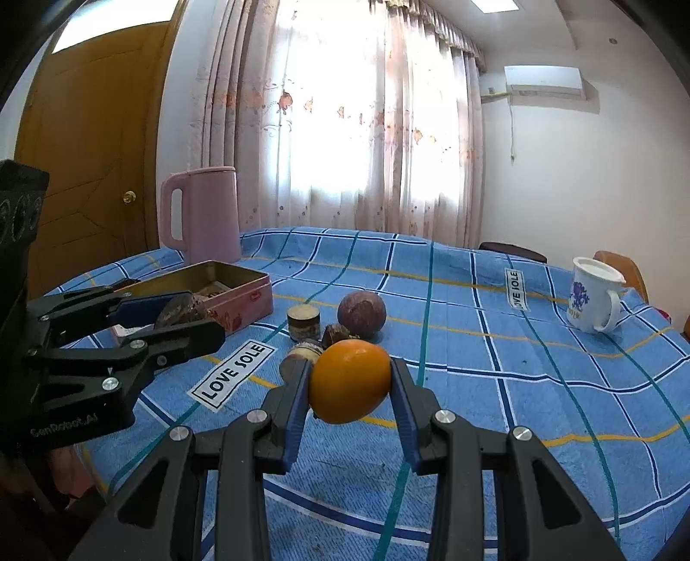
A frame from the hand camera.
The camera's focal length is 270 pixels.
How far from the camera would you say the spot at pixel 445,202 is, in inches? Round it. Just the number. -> 78
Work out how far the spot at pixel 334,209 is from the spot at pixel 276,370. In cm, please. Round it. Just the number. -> 129
